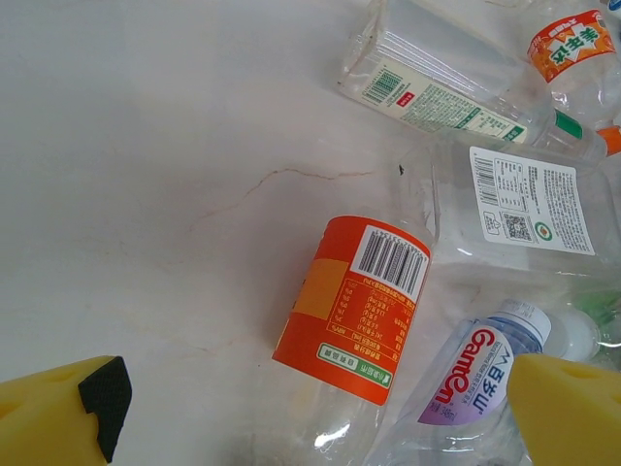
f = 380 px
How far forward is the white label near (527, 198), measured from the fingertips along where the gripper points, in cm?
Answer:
14.8 cm forward.
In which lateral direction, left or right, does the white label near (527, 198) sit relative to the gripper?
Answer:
I'd say right.
